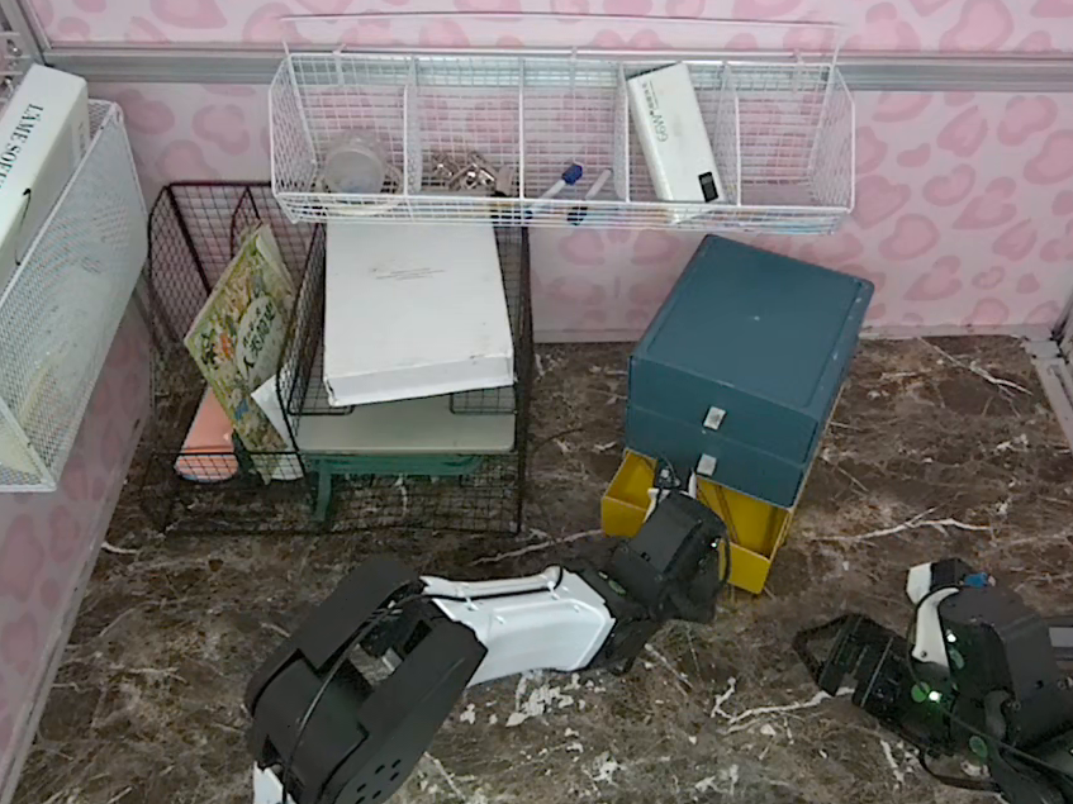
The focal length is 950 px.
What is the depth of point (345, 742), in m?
0.514
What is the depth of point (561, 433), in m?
1.137
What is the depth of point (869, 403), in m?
1.166
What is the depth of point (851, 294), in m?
0.952
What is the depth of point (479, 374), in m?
0.879
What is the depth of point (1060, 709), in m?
0.632
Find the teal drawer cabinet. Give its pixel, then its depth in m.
(756, 346), 0.915 m
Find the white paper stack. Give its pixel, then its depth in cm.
(425, 313), 91.1 cm
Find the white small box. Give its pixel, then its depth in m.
(683, 161), 0.939 m
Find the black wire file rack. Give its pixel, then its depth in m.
(323, 375), 0.864 m
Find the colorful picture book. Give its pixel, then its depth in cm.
(243, 345), 101.0 cm
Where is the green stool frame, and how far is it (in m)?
(323, 467), 0.977 m
